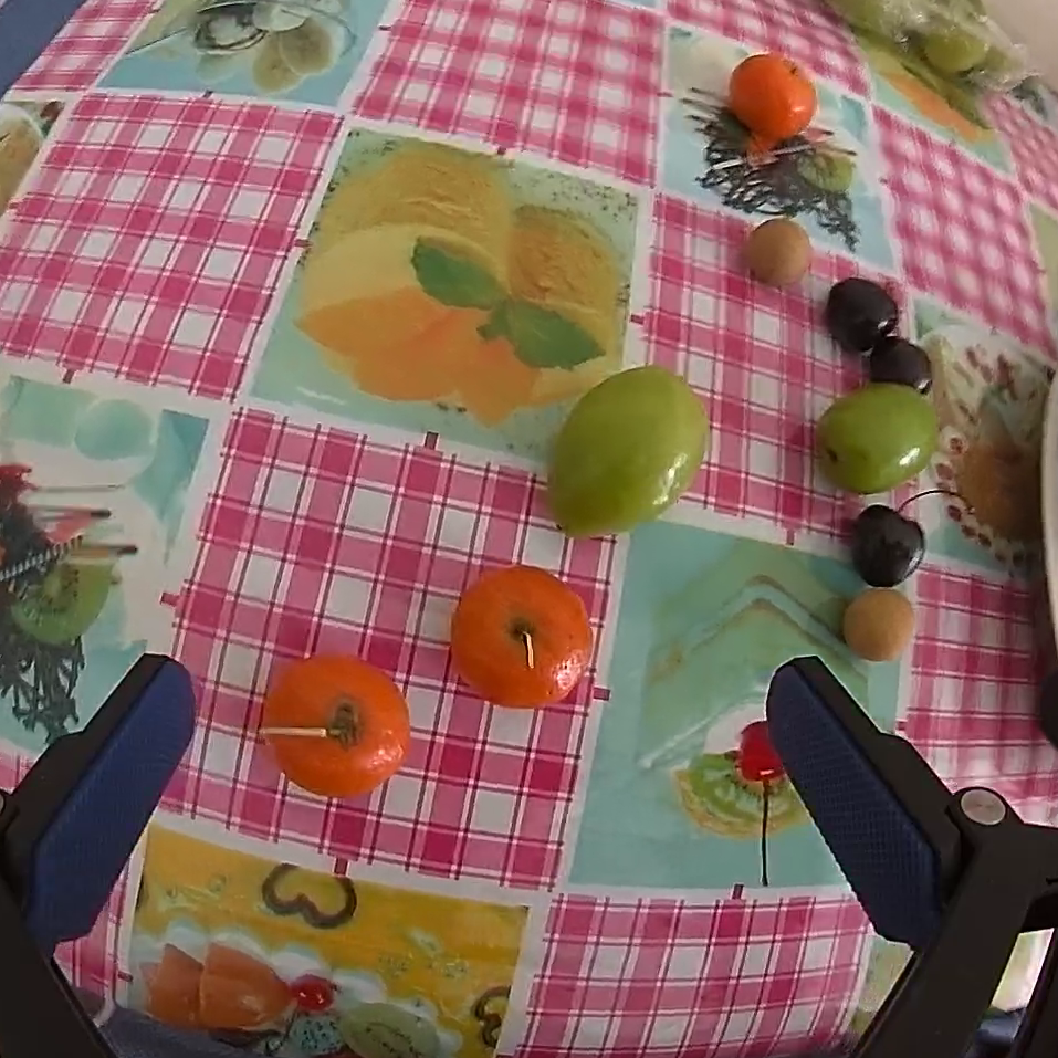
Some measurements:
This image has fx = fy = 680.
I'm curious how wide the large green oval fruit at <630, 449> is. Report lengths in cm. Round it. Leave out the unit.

5

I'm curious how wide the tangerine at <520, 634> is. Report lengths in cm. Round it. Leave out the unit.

4

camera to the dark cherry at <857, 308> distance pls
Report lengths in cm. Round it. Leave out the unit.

22

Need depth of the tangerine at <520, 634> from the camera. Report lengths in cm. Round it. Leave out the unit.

16

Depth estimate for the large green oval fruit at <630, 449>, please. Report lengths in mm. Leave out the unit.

178

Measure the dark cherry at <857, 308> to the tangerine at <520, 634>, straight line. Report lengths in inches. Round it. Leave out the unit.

7

